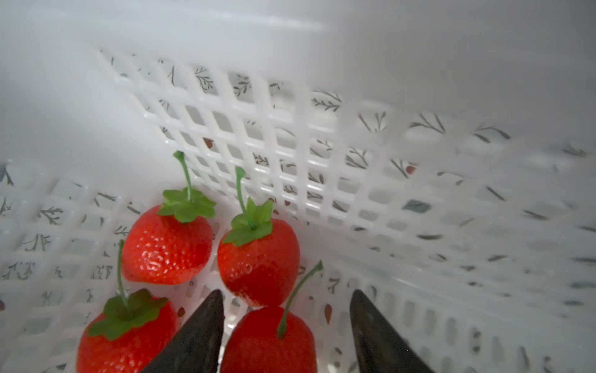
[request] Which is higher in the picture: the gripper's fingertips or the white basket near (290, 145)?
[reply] the white basket near (290, 145)
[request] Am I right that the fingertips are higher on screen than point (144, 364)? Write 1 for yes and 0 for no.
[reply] 1
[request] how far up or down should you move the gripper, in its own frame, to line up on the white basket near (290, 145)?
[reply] 6.5 centimeters up
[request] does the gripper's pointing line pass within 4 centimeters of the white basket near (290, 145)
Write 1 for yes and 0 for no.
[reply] 0
